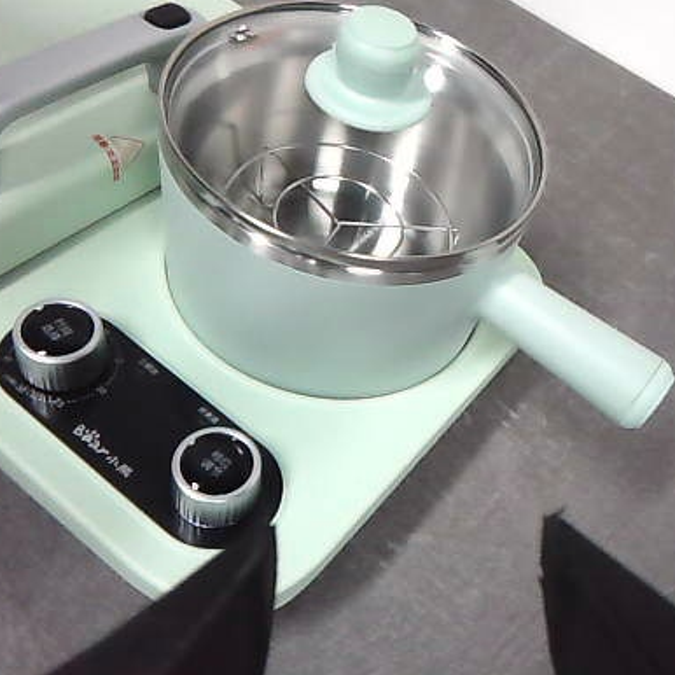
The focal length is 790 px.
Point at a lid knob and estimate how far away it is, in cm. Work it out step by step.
Pixel: (368, 83)
Opposite edges: (343, 119), (415, 29)
Span in the image = √((415 - 343)² + (119 - 29)²) = 115 px
Physical span ≈ 4.2 cm
Depth = focal length · physical span / span in the image = 790 · 4.2 / 115 = 28.9 cm
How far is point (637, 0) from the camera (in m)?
0.651
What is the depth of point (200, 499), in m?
0.285
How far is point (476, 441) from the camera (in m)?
0.417
